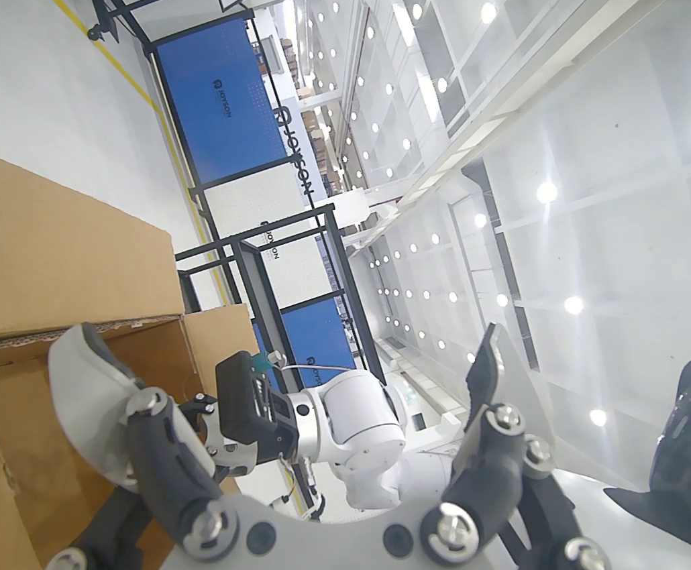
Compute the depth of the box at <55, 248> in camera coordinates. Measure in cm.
About 23.2 cm.
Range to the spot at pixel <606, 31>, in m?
Roughly 4.138 m.
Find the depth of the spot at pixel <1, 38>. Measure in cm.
Roughly 123.1 cm.
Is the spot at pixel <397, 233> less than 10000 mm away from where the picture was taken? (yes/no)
Yes
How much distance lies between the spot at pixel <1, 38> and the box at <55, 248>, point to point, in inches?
The distance is about 75.8 in.
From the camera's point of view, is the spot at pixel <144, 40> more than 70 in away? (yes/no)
Yes
